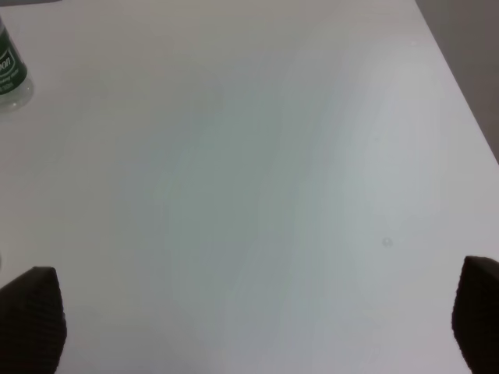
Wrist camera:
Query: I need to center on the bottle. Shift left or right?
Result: left
